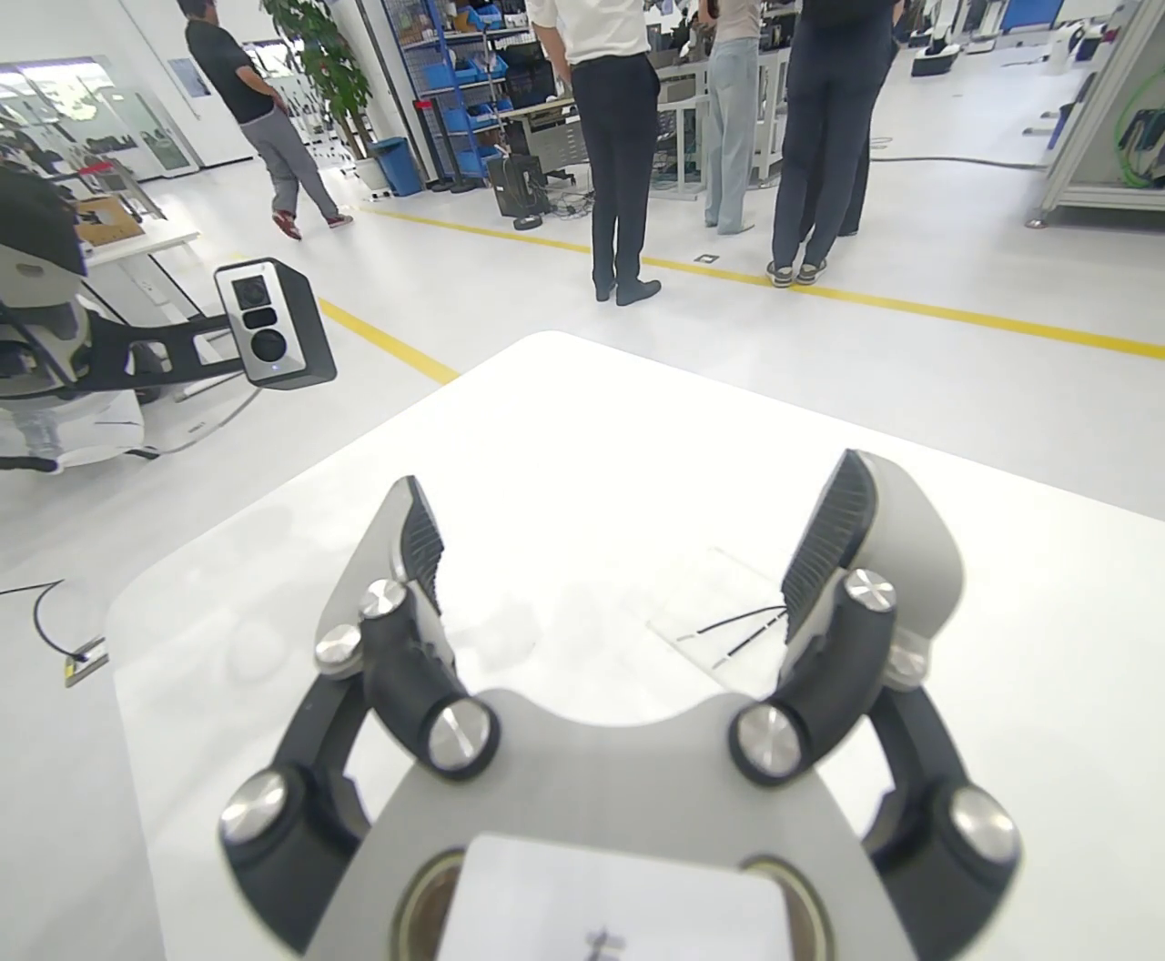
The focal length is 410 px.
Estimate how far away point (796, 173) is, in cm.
179.2
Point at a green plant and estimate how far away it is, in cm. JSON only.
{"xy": [329, 65], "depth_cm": 398.2}
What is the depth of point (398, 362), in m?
2.08
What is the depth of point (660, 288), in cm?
227.3
